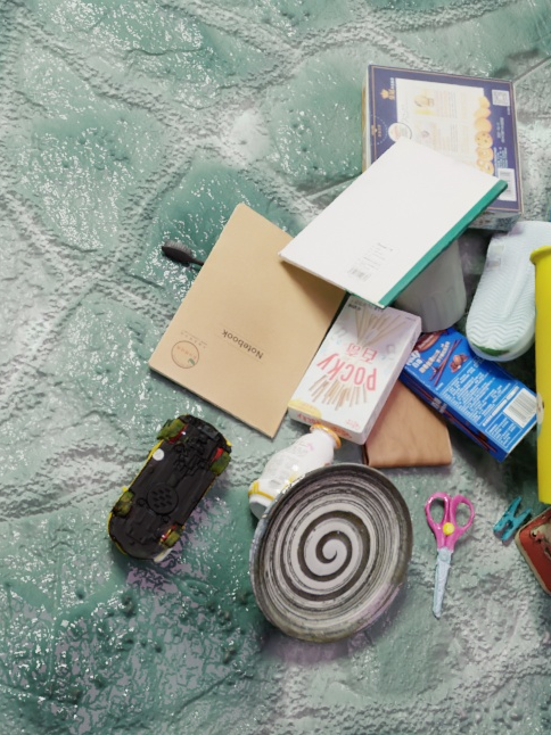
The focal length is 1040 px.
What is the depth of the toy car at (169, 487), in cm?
98.5
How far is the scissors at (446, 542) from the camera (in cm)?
111.1
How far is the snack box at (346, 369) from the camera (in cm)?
109.8
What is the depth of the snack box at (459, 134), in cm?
121.5
